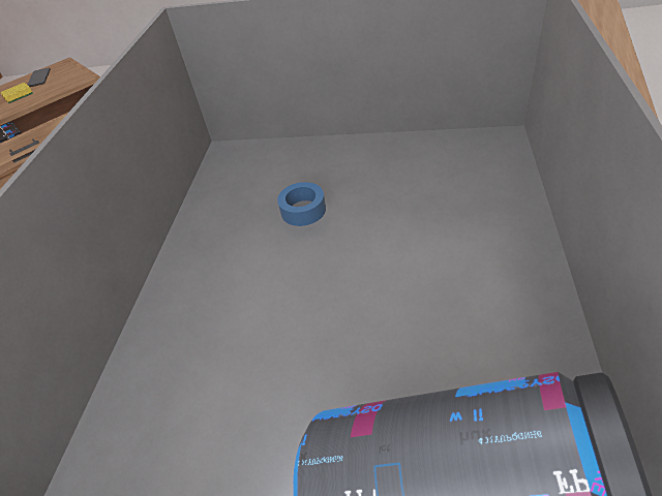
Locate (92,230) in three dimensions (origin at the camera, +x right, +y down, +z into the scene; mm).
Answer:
(-193, -14, 396)

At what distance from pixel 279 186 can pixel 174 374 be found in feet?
0.800

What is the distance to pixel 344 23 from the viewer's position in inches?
20.26

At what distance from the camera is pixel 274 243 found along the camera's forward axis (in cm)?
49.0

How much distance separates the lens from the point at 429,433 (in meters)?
0.221

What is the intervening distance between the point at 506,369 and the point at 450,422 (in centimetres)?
16.3

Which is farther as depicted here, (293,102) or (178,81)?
(293,102)

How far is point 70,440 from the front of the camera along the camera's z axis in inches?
14.45

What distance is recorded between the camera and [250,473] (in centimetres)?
33.4

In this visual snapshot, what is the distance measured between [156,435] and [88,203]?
189 millimetres

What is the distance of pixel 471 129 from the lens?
0.586 m

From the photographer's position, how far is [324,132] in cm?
61.4

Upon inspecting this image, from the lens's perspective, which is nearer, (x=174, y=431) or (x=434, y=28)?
(x=174, y=431)

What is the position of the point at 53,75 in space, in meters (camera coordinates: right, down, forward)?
(-1.130, -0.701, 1.989)

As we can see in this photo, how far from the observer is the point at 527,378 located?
231 millimetres

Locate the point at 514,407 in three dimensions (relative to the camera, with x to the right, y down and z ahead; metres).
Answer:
(0.080, 0.069, 0.212)

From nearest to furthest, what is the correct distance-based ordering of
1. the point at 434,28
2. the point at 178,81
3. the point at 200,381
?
the point at 200,381 → the point at 434,28 → the point at 178,81

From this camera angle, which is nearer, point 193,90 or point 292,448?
point 292,448

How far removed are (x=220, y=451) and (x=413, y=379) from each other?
0.488 feet

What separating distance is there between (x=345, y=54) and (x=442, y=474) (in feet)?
1.491

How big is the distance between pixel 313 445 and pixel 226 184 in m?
0.386

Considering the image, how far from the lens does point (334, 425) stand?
9.89 inches

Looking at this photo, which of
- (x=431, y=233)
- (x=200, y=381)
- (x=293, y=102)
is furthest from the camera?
(x=293, y=102)
